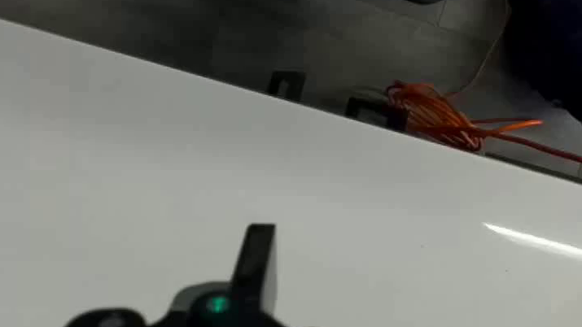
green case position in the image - No green case in this image.
